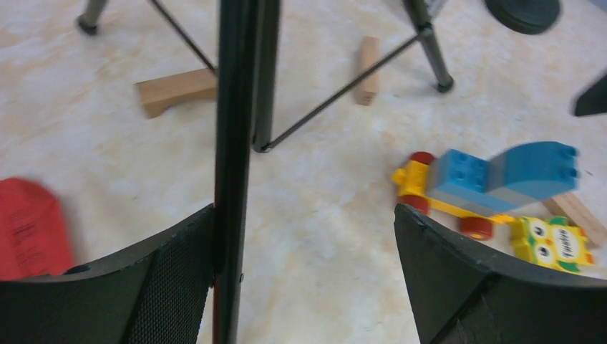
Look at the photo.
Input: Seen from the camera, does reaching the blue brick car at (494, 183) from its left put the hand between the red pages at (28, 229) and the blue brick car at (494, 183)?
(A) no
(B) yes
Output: (B)
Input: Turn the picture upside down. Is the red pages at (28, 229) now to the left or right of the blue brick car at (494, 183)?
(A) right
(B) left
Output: (A)
